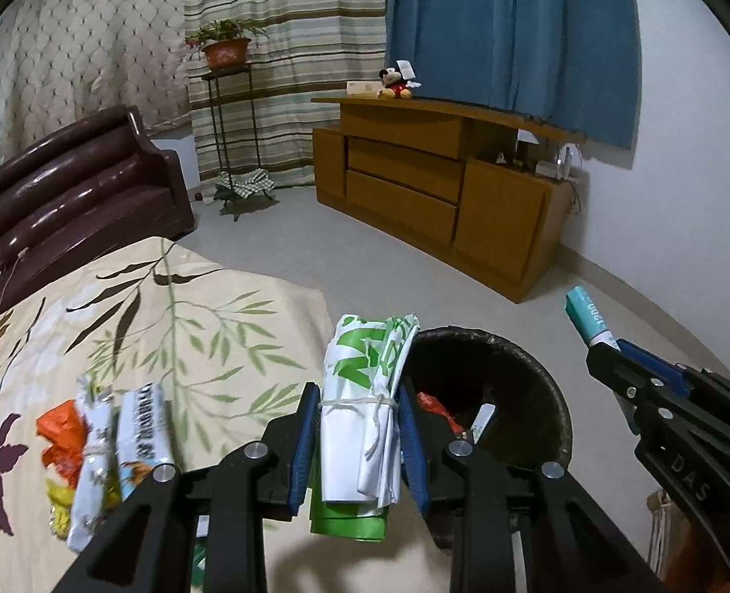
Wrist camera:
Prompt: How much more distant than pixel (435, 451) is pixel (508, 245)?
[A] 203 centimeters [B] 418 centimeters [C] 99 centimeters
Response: C

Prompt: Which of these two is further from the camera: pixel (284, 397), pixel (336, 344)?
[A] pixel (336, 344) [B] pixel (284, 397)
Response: B

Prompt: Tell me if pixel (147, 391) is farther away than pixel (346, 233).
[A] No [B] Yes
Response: A

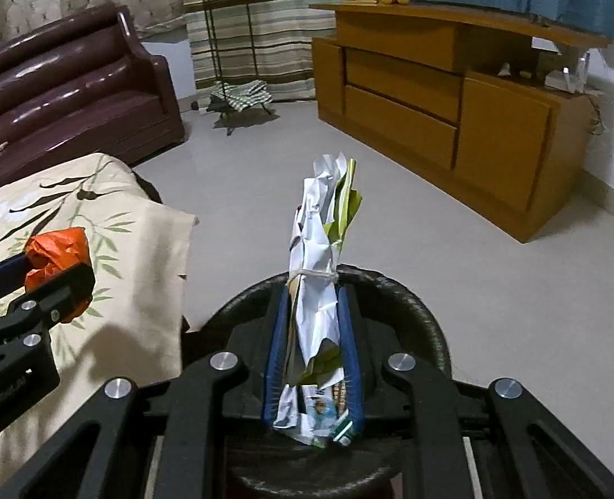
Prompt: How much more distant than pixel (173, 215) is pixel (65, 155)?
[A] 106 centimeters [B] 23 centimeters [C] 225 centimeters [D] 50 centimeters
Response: A

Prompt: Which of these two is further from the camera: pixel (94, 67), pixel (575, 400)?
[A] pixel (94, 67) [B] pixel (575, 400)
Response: A

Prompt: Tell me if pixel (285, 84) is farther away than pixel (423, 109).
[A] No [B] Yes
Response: B

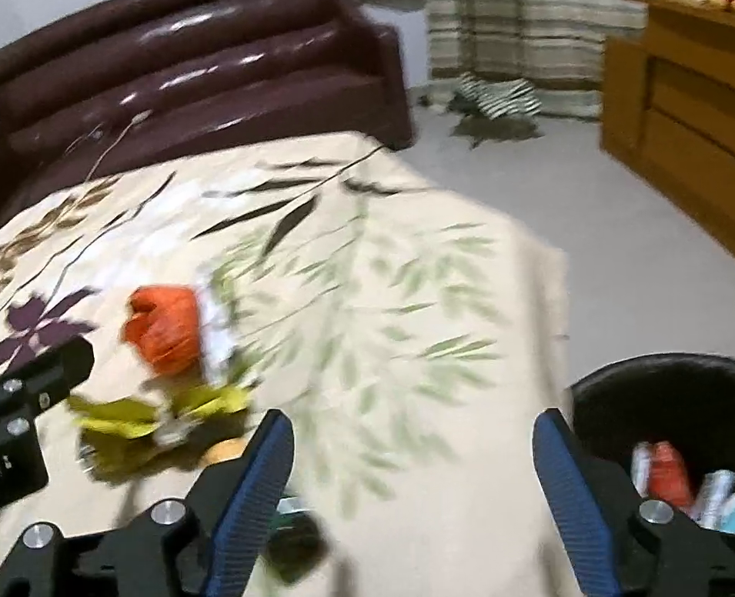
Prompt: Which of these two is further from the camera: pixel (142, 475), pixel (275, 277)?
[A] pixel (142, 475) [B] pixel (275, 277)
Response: B

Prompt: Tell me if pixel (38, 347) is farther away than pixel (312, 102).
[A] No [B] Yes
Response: A

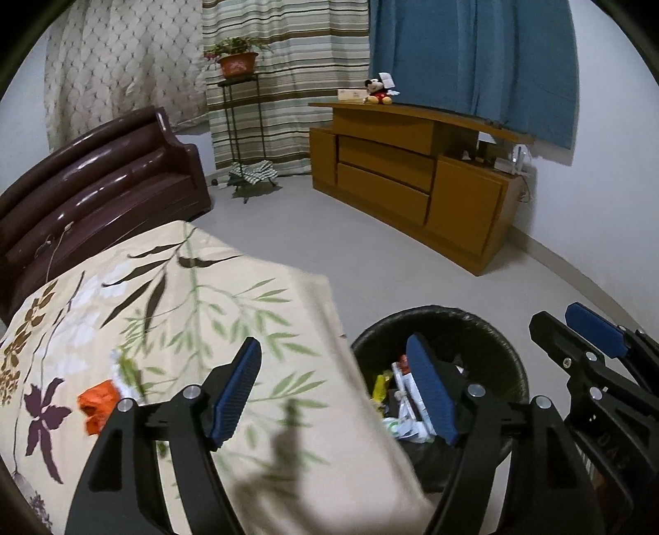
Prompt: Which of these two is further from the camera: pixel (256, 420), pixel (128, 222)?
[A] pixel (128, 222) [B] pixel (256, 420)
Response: A

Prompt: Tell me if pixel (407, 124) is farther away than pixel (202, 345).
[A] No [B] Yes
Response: B

